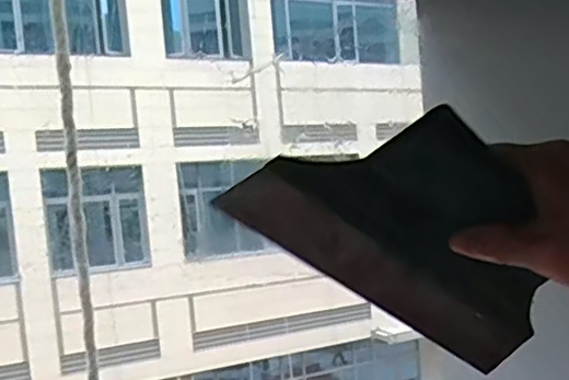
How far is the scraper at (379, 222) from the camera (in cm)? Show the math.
Endpoints: (260, 167), (531, 337)
Real size ≈ 17.9 cm
Apparent size = √((531 − 260)² + (337 − 167)²) = 320 px
Focal length ≈ 650 px
Depth = focal length × real size ÷ apparent size = 650 × 17.9 ÷ 320 = 36.4 cm
